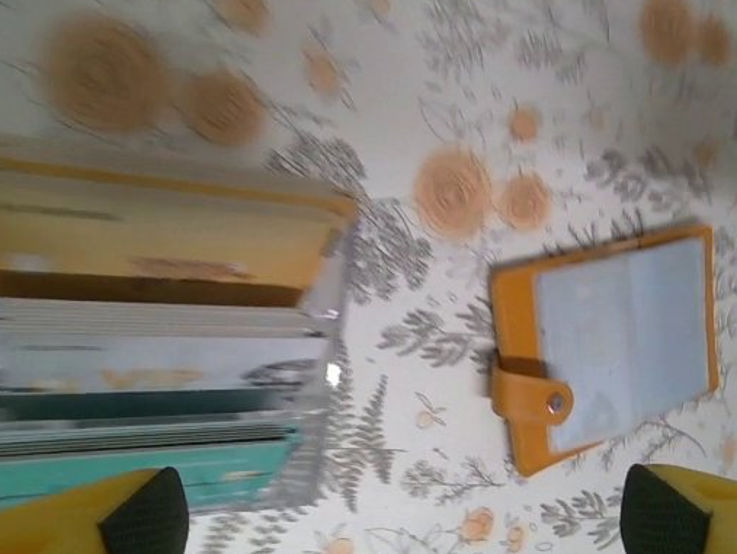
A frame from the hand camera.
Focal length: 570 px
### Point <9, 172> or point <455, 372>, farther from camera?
Point <455, 372>.

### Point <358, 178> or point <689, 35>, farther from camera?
Point <689, 35>.

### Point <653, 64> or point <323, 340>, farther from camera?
Point <653, 64>.

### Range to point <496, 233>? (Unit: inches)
10.7 inches.

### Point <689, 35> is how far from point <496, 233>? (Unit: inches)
7.1 inches.

